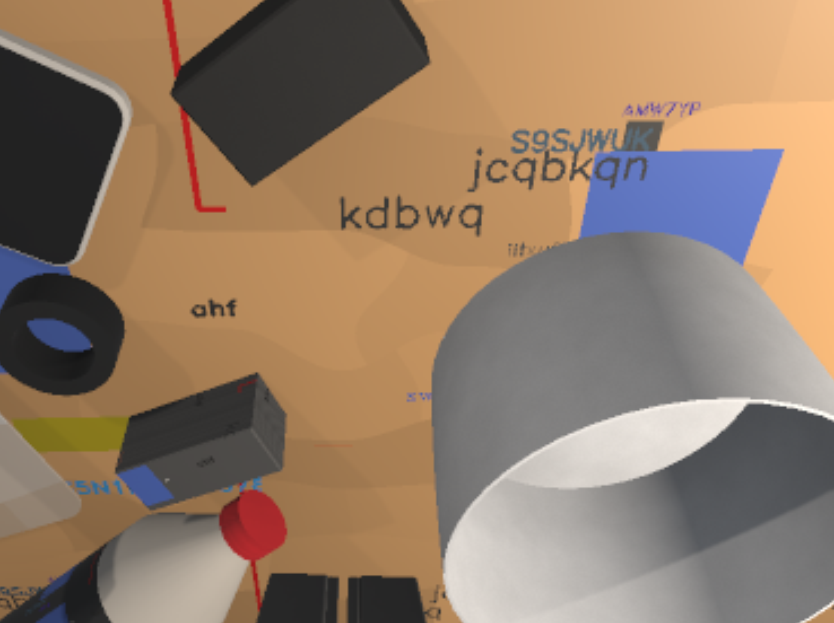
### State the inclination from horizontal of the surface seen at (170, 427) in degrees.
90

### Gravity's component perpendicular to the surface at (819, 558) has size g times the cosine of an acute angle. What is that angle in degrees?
89

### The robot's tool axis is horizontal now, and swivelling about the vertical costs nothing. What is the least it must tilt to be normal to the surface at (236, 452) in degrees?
90

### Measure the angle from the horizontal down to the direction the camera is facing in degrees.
53

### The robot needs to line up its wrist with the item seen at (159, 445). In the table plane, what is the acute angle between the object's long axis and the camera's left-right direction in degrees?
21

